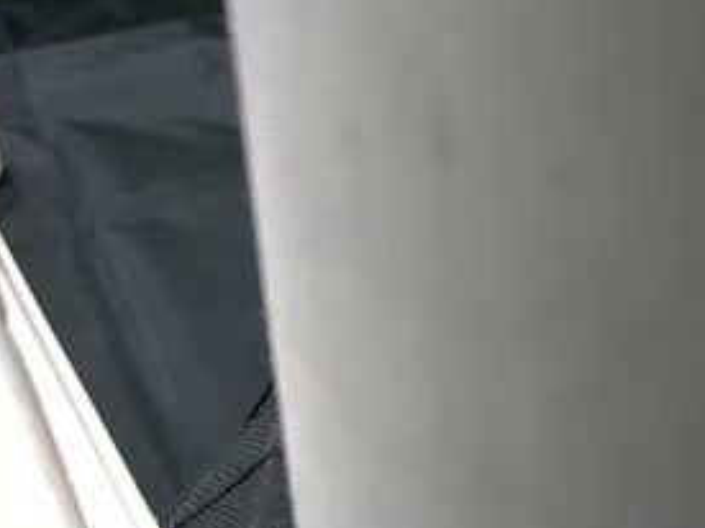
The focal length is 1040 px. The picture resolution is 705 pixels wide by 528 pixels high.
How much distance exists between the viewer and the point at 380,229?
0.157 feet

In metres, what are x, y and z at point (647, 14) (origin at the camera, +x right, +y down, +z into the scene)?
(0.011, -0.010, 0.038)

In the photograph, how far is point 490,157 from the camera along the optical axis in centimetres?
4.3

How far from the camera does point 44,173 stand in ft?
1.60

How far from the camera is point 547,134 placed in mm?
42

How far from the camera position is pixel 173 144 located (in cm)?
49.4

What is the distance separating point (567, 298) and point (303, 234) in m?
0.01

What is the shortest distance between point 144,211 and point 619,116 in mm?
418

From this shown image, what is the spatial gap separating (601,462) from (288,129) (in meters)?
0.02

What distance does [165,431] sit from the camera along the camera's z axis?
1.084 ft

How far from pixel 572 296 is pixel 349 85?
13 millimetres

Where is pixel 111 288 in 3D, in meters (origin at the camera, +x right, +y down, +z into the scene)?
(-0.087, 0.008, 0.401)

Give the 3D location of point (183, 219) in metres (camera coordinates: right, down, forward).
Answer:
(-0.067, -0.019, 0.436)

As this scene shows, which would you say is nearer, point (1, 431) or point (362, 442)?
point (362, 442)

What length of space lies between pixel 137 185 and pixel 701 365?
0.44 metres

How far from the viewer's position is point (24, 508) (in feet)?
0.90

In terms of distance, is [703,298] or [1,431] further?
[1,431]

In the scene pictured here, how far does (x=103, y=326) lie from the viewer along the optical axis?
15.01 inches

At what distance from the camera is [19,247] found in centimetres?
43.5
